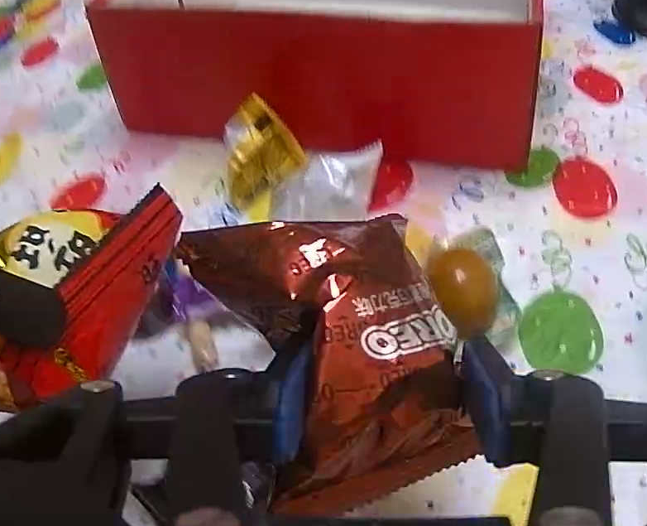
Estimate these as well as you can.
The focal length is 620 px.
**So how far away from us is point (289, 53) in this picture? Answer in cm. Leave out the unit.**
33.0

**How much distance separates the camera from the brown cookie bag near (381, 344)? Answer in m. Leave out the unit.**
0.136

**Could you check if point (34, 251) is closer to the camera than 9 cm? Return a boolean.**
False

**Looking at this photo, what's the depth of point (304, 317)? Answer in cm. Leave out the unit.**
13.9

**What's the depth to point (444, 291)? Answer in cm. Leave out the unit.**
28.3

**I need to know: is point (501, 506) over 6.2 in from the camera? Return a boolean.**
True

